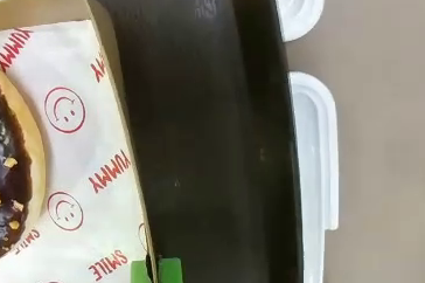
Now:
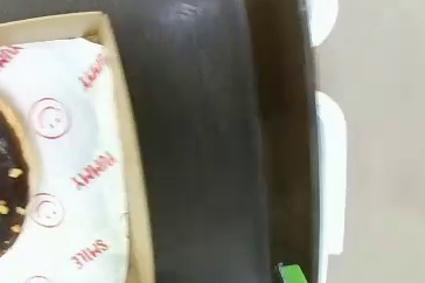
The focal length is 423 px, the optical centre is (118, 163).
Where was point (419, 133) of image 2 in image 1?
[414, 119]
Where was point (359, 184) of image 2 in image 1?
[355, 166]
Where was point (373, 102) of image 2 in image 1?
[367, 88]
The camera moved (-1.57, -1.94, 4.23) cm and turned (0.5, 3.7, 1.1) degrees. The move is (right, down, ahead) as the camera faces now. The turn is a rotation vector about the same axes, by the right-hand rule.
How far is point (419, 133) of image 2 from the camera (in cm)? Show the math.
In image 1: (414, 119)
Lens distortion: too large to triangulate
Estimated depth ≈ 36.1 cm
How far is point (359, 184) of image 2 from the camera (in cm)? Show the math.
In image 1: (355, 166)
Lens distortion: too large to triangulate
Estimated depth ≈ 39.3 cm
